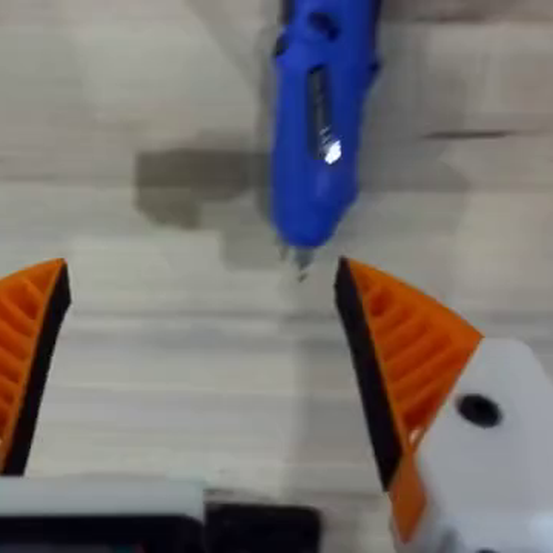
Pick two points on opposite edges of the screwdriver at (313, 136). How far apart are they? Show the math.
True size ≈ 4.6 cm
Edges: (272, 135), (359, 138)
Size in the image = √((359 − 272)² + (138 − 135)²) = 87 px
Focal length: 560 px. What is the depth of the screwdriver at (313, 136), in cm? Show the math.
Distance = focal length × true size ÷ size in the image = 560 × 4.6 ÷ 87 = 29.6 cm
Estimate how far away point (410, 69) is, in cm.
32.0
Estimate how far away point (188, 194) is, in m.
0.350
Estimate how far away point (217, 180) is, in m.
0.347
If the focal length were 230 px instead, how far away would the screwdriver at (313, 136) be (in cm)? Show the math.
Distance = focal length × true size ÷ size in the image = 230 × 4.6 ÷ 87 = 12.2 cm
